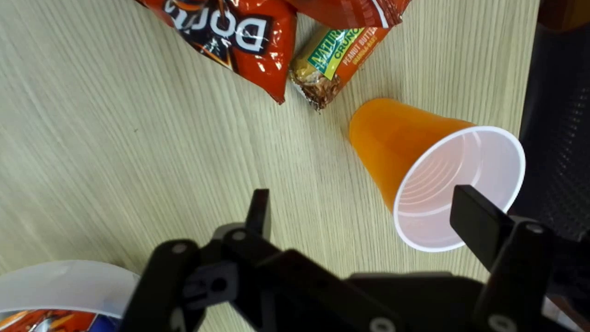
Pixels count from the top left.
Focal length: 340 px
So how far away from us is pixel (x=120, y=153) in this picture, in centimeters? Round it.
27
Find the depth of pixel (x=322, y=54). [centimeters] Round it.
25
which is nearer, pixel (x=205, y=78) or pixel (x=524, y=68)
pixel (x=205, y=78)
Pixel (x=463, y=44) vs pixel (x=437, y=260): is the first one nearer the camera? True or false?
True.
Where along the depth axis is pixel (x=299, y=46), counting from the camera, in centimeters? Round it.
26
